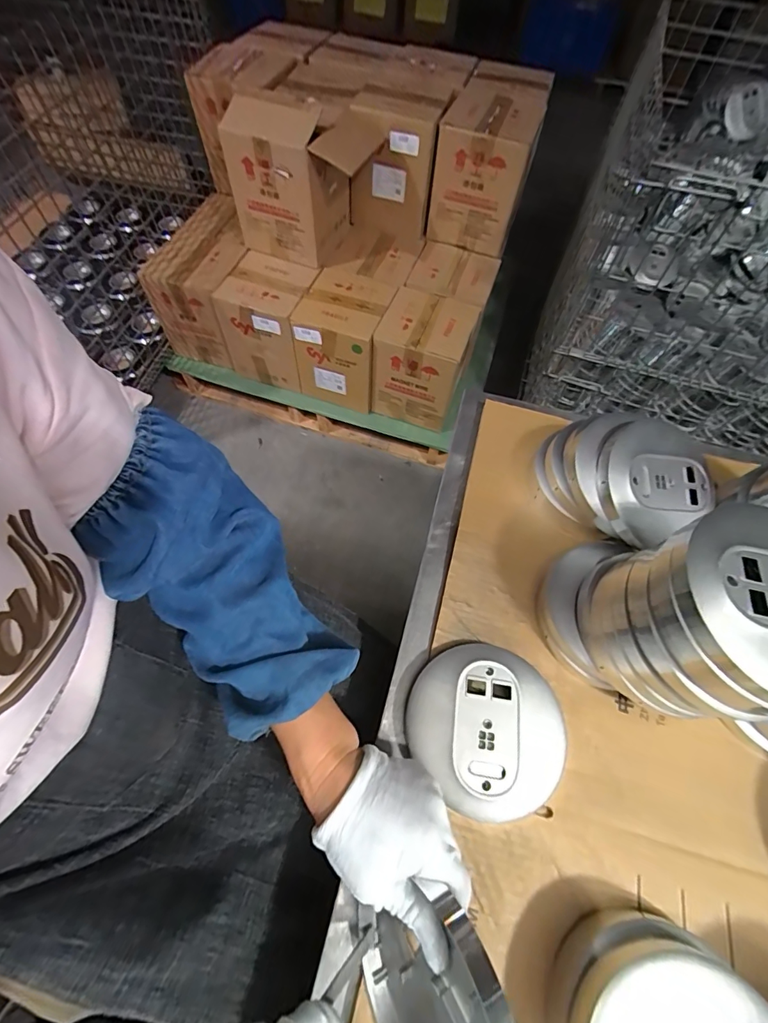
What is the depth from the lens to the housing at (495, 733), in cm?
36.6
